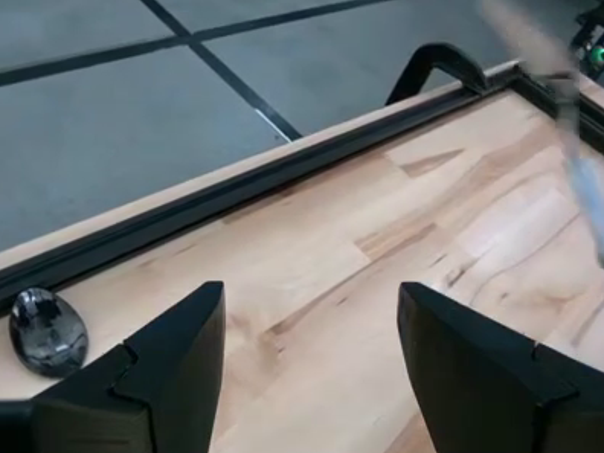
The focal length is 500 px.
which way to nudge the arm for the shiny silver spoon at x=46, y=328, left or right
Left, judging by the image.
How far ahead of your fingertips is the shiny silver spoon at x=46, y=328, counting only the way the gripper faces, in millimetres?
138mm from the fingertips.
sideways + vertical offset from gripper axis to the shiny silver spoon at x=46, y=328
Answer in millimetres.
Move the gripper 133mm to the left and 95mm down.
